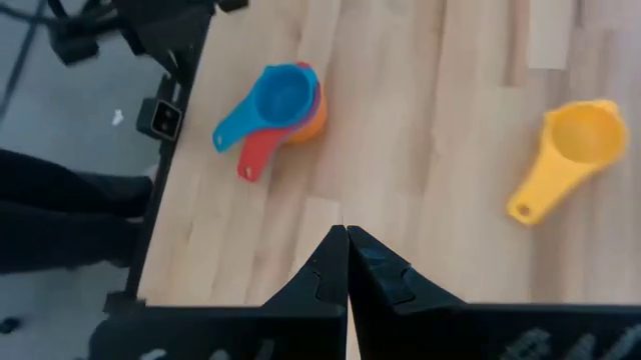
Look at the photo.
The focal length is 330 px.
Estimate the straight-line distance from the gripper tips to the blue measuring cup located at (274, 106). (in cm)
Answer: approx. 28.8 cm
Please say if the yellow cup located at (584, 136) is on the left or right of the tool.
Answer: right
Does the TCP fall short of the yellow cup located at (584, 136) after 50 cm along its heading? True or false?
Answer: false
